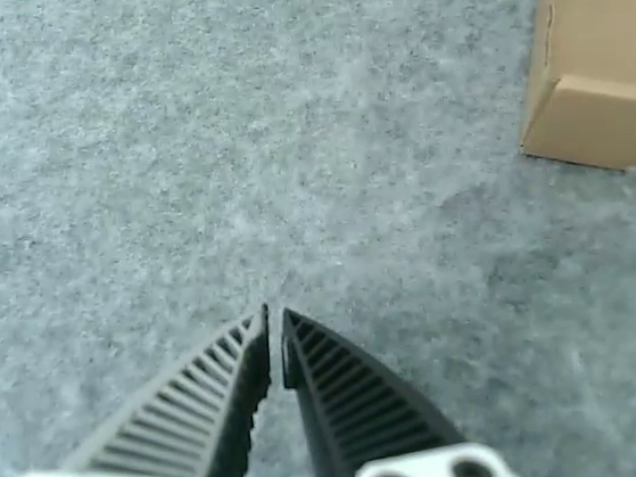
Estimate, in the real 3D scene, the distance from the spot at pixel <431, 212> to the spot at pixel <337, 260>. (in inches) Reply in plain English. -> 1.6 inches
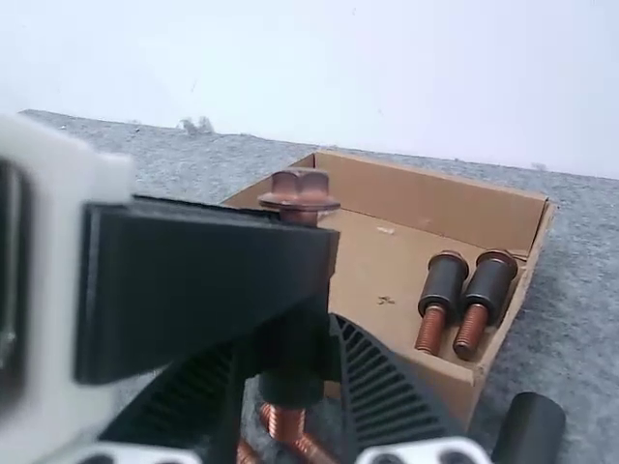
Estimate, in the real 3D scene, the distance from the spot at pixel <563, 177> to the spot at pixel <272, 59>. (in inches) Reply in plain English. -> 11.6 inches
